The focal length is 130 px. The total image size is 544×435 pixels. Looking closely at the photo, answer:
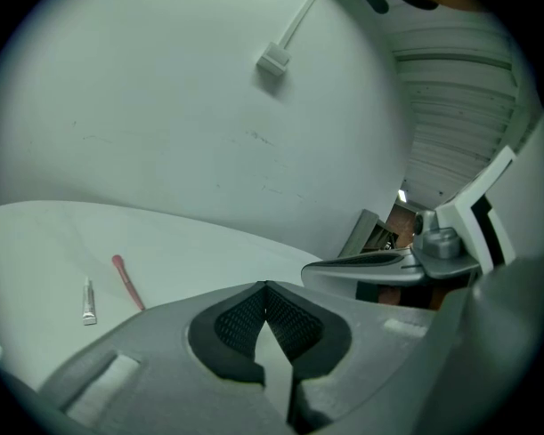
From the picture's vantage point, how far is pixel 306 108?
0.418 m

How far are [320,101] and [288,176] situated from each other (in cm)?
34.9

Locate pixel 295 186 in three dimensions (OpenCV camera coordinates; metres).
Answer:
(0.096, -0.129, 0.543)

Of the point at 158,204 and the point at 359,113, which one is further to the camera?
the point at 359,113

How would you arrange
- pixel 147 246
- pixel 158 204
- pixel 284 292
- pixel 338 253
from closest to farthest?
pixel 284 292, pixel 147 246, pixel 158 204, pixel 338 253

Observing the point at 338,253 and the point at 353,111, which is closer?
the point at 353,111

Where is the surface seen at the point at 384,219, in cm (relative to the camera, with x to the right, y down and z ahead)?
(134.5, 2.5, 135.2)

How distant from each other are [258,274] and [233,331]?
241 mm

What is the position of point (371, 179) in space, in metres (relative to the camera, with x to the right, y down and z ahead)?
(0.742, -0.282, 0.852)

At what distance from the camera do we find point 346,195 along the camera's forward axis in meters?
0.753

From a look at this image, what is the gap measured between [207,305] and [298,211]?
1.886ft

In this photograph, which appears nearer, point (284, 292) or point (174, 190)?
point (284, 292)

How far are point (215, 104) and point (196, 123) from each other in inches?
3.06

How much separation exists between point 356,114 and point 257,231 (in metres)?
0.793

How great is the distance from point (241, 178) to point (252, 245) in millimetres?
219

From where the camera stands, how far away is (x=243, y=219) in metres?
0.487

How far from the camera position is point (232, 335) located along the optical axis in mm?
61

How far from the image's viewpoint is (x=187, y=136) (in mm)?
298

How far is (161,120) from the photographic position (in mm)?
244

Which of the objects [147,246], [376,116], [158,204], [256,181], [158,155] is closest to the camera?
[147,246]

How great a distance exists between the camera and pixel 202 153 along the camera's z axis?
1.107 feet

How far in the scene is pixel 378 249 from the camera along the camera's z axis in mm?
1245

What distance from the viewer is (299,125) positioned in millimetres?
439
